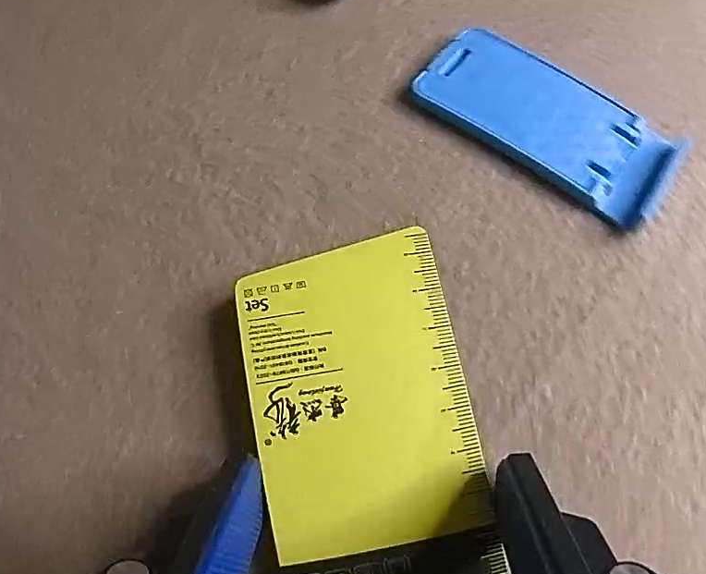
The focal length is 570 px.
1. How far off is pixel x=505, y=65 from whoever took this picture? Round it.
16 centimetres
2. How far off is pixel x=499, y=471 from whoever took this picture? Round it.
11 centimetres
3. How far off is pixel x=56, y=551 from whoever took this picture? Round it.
13 centimetres
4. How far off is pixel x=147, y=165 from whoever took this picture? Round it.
17 centimetres
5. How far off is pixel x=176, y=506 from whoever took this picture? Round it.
13 centimetres
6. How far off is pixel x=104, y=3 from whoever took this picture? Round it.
20 centimetres
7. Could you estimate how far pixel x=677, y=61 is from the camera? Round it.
16 centimetres
